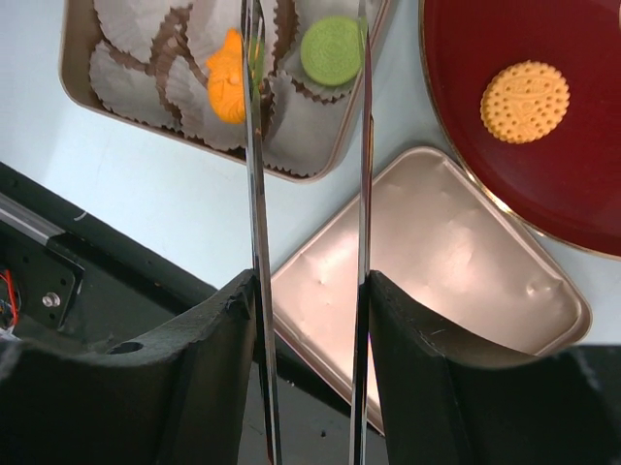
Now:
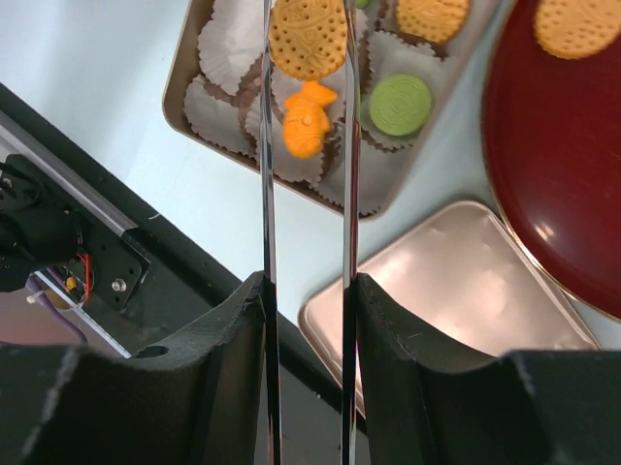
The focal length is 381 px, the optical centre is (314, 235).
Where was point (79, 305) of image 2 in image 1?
[9, 331]
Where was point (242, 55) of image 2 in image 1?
[150, 17]
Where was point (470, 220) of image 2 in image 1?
[424, 169]
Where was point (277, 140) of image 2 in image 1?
[203, 107]
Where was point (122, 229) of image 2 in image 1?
[46, 236]
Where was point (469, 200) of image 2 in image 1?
[421, 146]
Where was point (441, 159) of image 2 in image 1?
[386, 107]
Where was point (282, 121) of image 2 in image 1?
[207, 85]
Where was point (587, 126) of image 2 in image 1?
[531, 50]
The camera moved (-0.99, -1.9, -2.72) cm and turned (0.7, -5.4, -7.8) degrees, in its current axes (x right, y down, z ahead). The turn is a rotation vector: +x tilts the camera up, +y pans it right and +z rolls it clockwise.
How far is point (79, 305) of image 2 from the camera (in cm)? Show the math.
Match in image 1: (9, 331)
Lens distortion: small
Corrected for the turn = (9, 331) rotated by (-0.7, 5.4, 7.8) degrees = (54, 292)
Parallax in x = 54 - 79 = -25 px
Pixels from centre = 54 - 314 = -260 px
Depth = (focal length * move right - pixels from centre * move ahead) / parallax = (381 * (-0.99) - (-260) * (-2.72)) / (-25) = (-377.19 - 707.2) / (-25) = -1084.39 / (-25) = 43.4 cm
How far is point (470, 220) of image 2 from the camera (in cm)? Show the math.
Match in image 1: (424, 169)
Lens distortion: small
Corrected for the turn = (424, 169) rotated by (-0.7, 5.4, 7.8) degrees = (472, 190)
Parallax in y = 190 - 220 = -30 px
Pixels from centre = 190 - 235 = -45 px
Depth = (focal length * move down - pixels from centre * move ahead) / parallax = (381 * (-1.9) - (-45) * (-2.72)) / (-30) = (-723.9 - 122.4) / (-30) = -846.3 / (-30) = 28.2 cm
